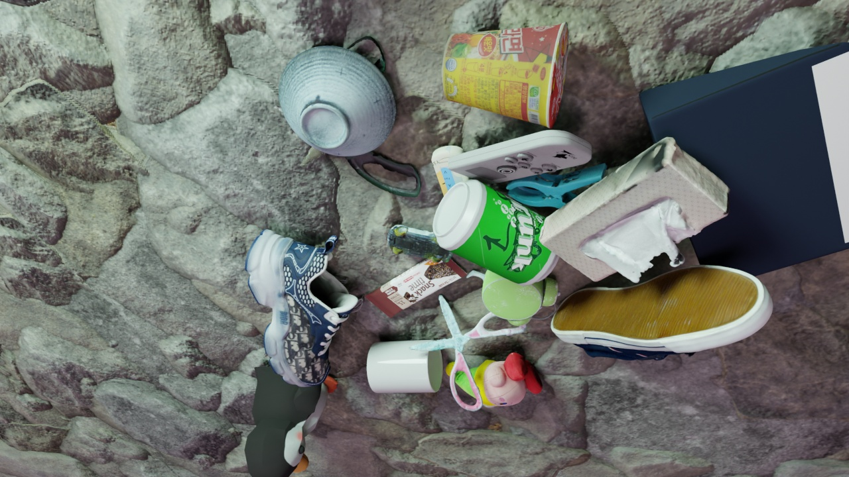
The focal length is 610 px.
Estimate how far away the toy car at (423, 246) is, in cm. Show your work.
Edges: (387, 240), (451, 254)
Physical span across the line of sight ≈ 8.7 cm
Apparent span = √((451 − 387)² + (254 − 240)²) = 66 px
Depth = focal length × physical span / apparent span = 610 × 8.7 / 66 = 80.4 cm
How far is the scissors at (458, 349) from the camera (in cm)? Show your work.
Edges: (493, 314), (457, 403)
Physical span across the line of sight ≈ 13.7 cm
Apparent span = √((493 − 457)² + (403 − 314)²) = 96 px
Depth = focal length × physical span / apparent span = 610 × 13.7 / 96 = 87.1 cm
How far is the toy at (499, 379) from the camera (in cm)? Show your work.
Edges: (454, 384), (536, 370)
Physical span across the line of sight ≈ 12.7 cm
Apparent span = √((536 − 454)² + (384 − 370)²) = 83 px
Depth = focal length × physical span / apparent span = 610 × 12.7 / 83 = 93.3 cm
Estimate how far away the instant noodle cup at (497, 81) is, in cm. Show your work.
Edges: (442, 74), (565, 74)
Physical span across the line of sight ≈ 12.2 cm
Apparent span = 565 − 442 = 123 px
Depth = focal length × physical span / apparent span = 610 × 12.2 / 123 = 60.5 cm
